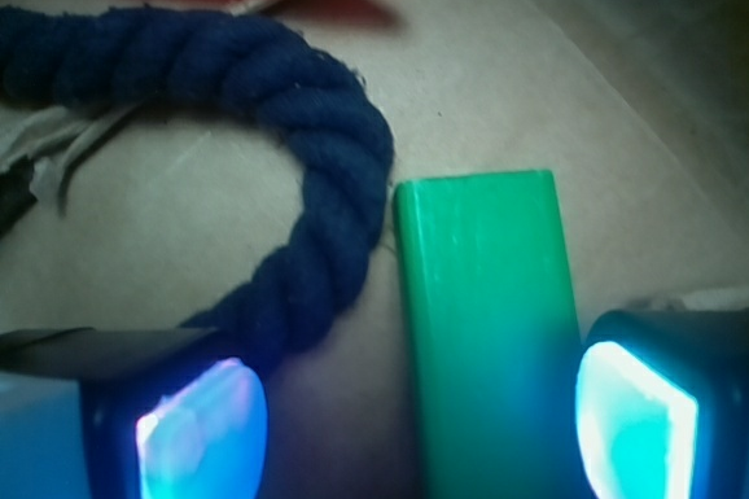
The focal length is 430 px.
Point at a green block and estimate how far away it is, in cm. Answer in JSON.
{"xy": [485, 274], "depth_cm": 7.9}
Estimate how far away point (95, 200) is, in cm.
8.4
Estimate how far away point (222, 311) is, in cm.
8.0
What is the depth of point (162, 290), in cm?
8.4
